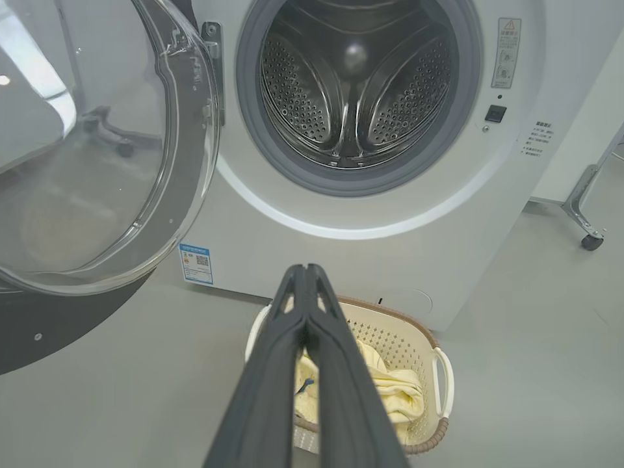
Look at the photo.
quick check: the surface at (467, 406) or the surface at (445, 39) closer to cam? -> The surface at (445, 39)
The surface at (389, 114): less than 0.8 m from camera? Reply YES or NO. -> YES
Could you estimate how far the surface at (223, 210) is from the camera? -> 0.573 m
